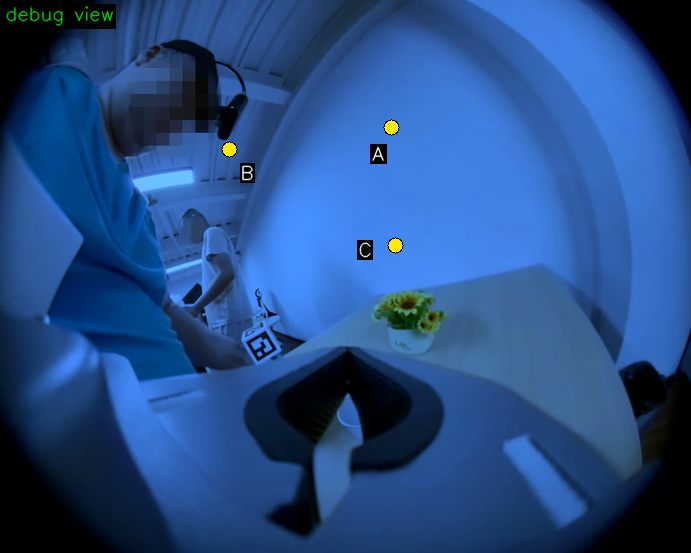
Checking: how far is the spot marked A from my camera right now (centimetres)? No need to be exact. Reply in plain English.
Roughly 73 cm from the viewpoint.
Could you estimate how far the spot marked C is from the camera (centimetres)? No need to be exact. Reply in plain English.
I'd estimate 96 cm.
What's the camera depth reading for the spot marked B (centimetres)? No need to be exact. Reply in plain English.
I'd say 152 cm.
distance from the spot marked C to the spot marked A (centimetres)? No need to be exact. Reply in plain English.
70 cm
